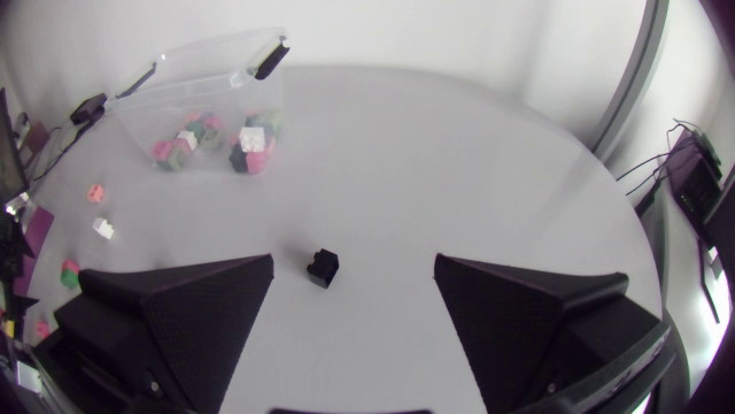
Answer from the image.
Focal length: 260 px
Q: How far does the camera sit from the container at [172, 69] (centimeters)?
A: The depth is 36.9 cm.
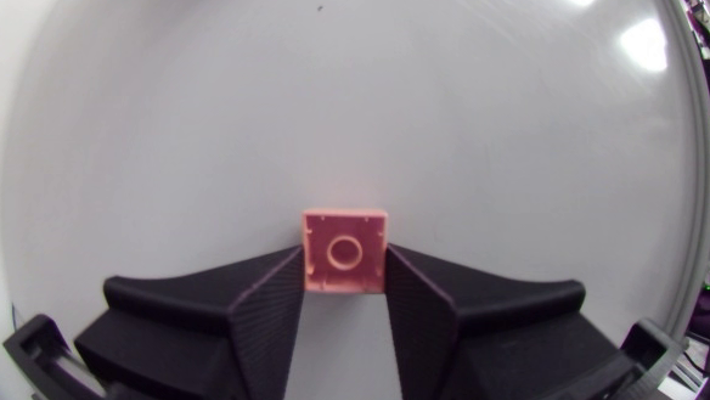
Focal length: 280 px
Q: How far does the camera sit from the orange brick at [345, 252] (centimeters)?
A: The depth is 10.5 cm.
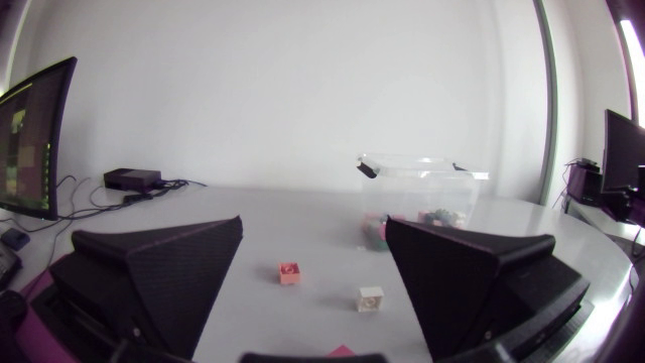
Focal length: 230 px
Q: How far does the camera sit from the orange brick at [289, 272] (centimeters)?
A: The depth is 32.3 cm.
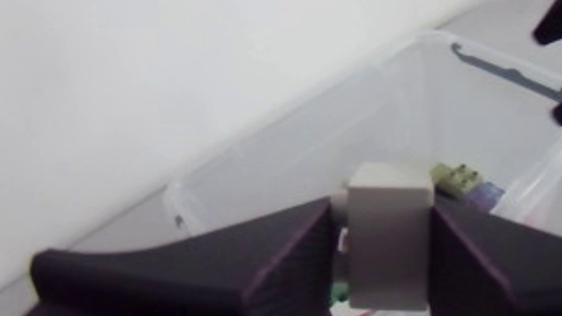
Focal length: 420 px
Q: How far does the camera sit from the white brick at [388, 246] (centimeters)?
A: The depth is 9.1 cm.
